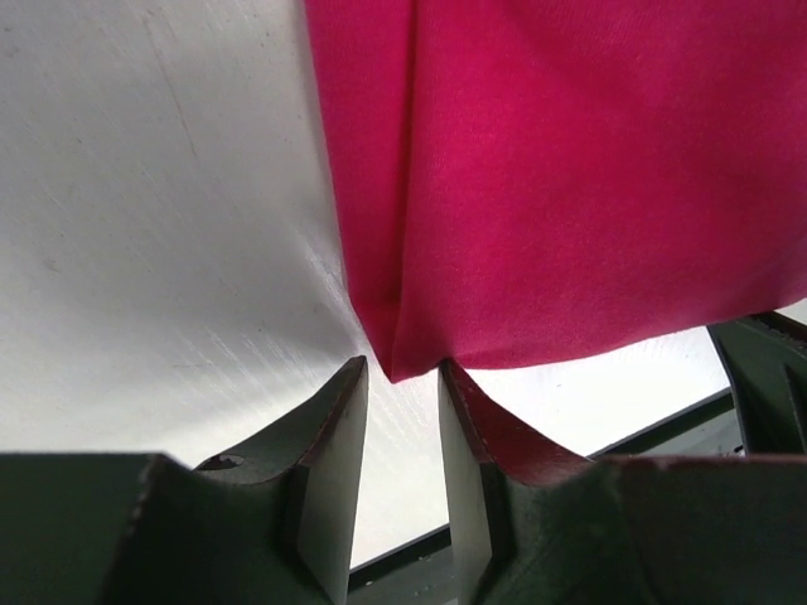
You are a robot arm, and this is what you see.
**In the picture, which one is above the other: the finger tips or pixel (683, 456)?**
the finger tips

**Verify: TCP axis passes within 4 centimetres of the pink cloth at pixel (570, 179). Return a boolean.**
false

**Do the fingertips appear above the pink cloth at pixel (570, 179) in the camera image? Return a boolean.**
false

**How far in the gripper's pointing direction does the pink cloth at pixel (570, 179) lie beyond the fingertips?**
0.02 metres

